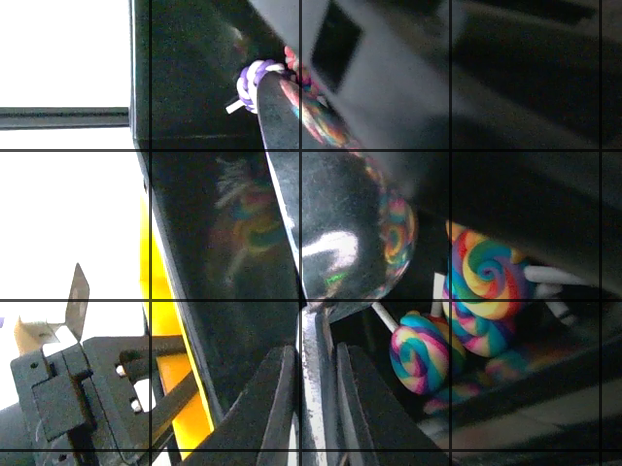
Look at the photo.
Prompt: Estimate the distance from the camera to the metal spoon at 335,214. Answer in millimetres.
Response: 101 millimetres

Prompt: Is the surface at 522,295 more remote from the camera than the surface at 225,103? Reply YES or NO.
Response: NO

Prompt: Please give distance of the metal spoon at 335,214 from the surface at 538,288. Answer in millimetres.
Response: 54 millimetres

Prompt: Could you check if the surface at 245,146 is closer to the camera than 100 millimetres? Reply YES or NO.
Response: NO

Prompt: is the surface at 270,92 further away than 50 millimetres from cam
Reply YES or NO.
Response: YES

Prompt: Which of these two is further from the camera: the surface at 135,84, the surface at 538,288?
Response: the surface at 135,84

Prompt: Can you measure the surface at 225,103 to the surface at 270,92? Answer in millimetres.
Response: 59 millimetres

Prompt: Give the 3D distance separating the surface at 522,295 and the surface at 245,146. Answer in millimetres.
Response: 136 millimetres

